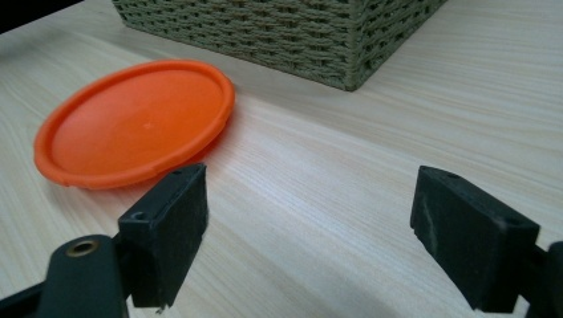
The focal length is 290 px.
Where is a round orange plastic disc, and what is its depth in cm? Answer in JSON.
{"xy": [144, 118], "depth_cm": 24.1}
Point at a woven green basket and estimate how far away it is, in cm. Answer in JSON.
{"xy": [325, 40], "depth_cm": 21.3}
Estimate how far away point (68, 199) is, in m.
0.20
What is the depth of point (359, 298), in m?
0.13
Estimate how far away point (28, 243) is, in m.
0.18
